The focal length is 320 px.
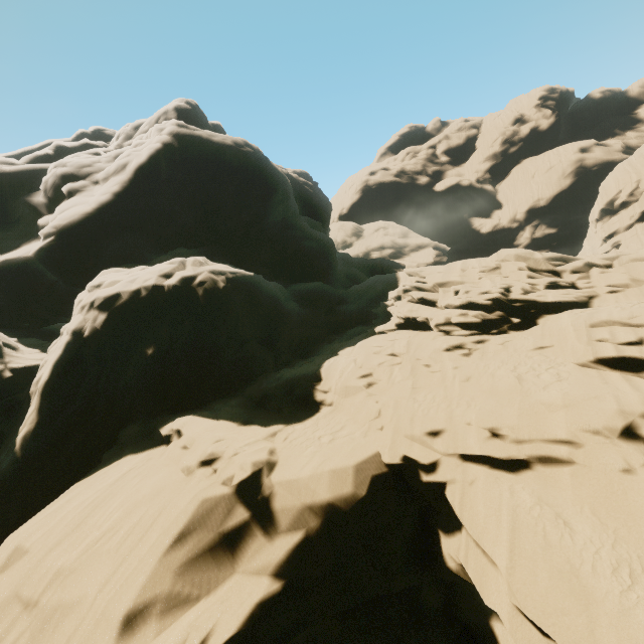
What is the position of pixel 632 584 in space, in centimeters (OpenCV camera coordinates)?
(440, 371, 456)

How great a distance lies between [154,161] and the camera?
26.5 m

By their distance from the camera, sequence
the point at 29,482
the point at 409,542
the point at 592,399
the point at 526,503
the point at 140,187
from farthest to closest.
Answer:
the point at 140,187
the point at 29,482
the point at 409,542
the point at 592,399
the point at 526,503

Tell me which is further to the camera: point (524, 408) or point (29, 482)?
point (29, 482)

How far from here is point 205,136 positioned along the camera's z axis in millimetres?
30062

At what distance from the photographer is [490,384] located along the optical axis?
984 cm

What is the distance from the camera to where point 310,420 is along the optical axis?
39.2 ft

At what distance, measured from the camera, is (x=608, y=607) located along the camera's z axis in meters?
4.39

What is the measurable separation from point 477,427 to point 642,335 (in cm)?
566

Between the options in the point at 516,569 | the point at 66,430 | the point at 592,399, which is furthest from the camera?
the point at 66,430

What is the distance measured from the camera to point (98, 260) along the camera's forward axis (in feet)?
68.3

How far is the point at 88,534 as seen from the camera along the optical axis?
8.45 m

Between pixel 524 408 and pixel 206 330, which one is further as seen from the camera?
pixel 206 330

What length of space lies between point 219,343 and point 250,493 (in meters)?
7.68

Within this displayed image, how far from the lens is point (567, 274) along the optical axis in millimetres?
14906

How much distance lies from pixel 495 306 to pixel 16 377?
20899mm

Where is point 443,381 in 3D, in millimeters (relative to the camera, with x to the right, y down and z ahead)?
(4075, 2012, 10820)

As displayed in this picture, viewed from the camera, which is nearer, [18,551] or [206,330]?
[18,551]

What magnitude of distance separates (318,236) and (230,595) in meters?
29.6

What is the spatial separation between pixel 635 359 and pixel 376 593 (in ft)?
30.2

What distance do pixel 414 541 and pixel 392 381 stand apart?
511 centimetres

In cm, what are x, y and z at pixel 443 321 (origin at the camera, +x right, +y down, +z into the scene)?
(523, -2, 1390)

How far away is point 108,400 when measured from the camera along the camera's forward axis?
13.3m
